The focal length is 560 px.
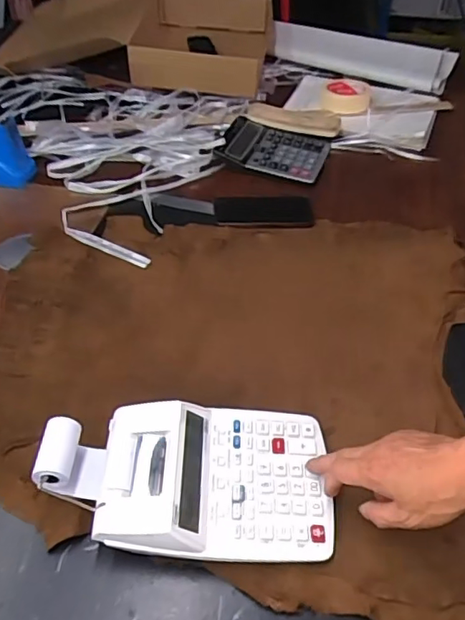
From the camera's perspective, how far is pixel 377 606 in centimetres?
48.3

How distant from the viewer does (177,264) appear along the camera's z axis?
82.3 cm

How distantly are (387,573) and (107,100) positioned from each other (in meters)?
1.081

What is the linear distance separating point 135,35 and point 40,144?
61.8cm

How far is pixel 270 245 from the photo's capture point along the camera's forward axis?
0.853 meters

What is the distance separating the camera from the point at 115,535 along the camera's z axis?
490 mm

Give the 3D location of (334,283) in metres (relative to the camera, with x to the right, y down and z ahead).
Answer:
(0.145, -0.037, 0.786)

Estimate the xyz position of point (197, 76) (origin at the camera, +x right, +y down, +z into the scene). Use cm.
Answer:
(-7.6, -51.1, 124.0)

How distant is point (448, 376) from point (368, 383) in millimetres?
108

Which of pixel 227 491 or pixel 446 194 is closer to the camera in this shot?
pixel 227 491

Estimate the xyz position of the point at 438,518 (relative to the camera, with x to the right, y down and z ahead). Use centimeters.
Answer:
(16.8, 17.0, 44.4)

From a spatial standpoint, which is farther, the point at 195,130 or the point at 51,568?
the point at 195,130

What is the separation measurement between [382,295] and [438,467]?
0.366 m

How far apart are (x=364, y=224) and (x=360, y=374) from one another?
0.326 m

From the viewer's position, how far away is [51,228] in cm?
90.4

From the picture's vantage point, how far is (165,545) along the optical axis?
0.490 m

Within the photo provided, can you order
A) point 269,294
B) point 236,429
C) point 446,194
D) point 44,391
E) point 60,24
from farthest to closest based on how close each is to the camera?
point 60,24 > point 446,194 > point 269,294 > point 44,391 > point 236,429

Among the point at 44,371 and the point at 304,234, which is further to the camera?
the point at 304,234

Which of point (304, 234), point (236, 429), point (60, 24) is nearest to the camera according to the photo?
point (236, 429)

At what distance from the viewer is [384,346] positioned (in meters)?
0.706

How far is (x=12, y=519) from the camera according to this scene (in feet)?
1.802

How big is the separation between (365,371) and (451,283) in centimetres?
22.6

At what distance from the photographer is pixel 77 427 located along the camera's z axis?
536 millimetres
